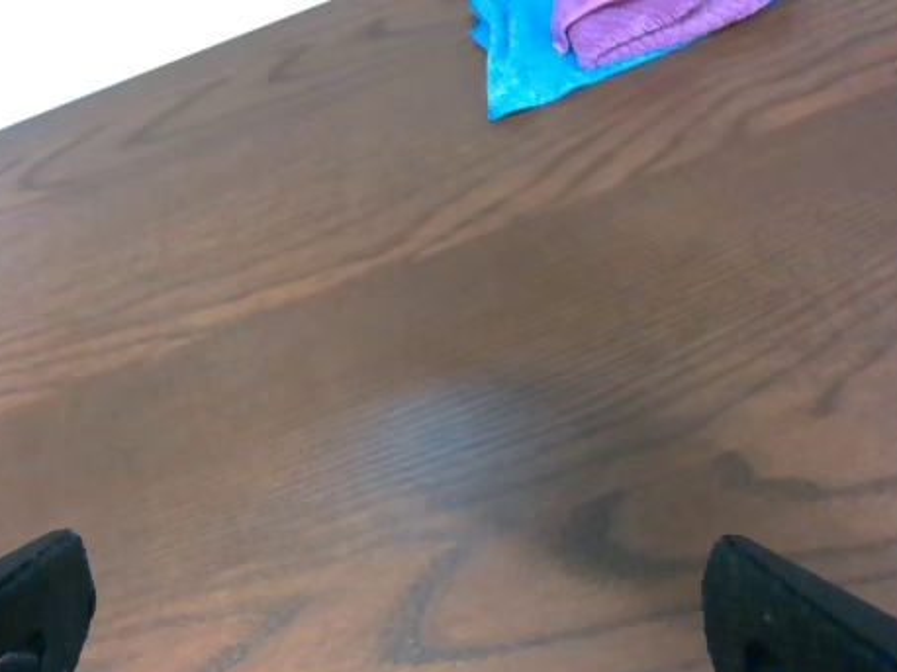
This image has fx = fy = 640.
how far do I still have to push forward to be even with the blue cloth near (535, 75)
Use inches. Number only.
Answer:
16.5
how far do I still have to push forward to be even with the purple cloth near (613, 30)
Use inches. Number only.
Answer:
16.2
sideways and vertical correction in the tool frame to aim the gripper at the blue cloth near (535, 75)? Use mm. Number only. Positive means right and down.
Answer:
(+102, -62)
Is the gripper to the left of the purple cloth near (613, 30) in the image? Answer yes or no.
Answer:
yes
